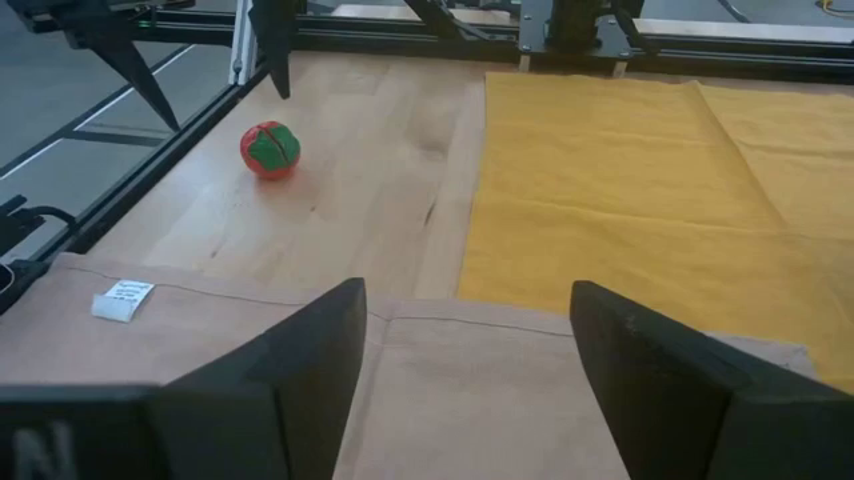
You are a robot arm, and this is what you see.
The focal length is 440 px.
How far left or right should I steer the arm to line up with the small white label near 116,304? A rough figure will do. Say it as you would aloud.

left by one hundred ninety-seven millimetres

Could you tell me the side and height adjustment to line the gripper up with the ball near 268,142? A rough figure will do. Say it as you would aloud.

left by one hundred thirty millimetres, up by eight millimetres

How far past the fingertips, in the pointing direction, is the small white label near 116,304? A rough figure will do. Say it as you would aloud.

one hundred thirty-three millimetres

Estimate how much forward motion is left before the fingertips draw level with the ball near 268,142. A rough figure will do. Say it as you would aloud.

two hundred thirty-seven millimetres

